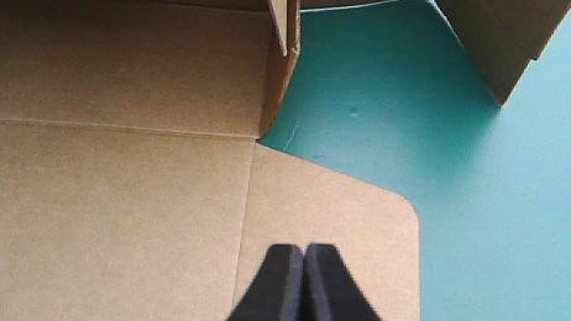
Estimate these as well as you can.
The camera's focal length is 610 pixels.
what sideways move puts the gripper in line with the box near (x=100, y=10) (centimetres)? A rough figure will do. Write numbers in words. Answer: Thirteen centimetres to the left.
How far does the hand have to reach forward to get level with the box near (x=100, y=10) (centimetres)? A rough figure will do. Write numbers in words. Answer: Thirty centimetres.
